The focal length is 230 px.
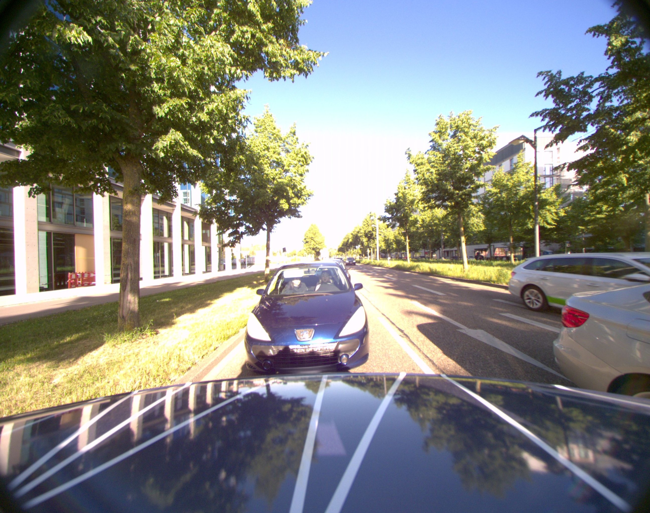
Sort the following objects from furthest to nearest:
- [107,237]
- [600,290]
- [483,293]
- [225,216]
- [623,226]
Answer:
1. [623,226]
2. [107,237]
3. [225,216]
4. [483,293]
5. [600,290]

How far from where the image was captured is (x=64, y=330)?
18.5ft

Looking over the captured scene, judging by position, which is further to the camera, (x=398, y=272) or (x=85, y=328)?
(x=398, y=272)

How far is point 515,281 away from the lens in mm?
6310

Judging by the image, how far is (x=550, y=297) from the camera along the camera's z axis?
530 cm

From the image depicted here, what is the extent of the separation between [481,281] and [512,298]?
5503 mm

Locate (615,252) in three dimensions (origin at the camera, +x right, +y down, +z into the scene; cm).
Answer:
(5630, -128, 4452)

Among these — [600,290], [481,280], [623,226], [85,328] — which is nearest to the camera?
[600,290]

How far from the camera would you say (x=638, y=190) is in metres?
14.8

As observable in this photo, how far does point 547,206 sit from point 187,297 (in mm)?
31021

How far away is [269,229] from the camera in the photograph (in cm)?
1461

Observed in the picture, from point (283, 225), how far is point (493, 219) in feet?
76.6

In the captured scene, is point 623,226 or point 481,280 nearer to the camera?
point 481,280

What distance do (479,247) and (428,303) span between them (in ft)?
238

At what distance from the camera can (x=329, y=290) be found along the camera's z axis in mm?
4691

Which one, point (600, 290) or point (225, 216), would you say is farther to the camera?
point (225, 216)

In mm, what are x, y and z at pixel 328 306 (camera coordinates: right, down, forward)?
(28, 706, 3410)

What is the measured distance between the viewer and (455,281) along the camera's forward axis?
42.8 feet

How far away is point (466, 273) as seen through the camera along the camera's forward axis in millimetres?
13795

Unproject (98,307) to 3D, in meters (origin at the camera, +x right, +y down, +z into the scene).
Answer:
(-8.50, 1.82, 8.52)

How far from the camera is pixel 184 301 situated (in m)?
9.16

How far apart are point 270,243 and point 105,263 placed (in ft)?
35.7

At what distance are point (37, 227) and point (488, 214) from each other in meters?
36.1
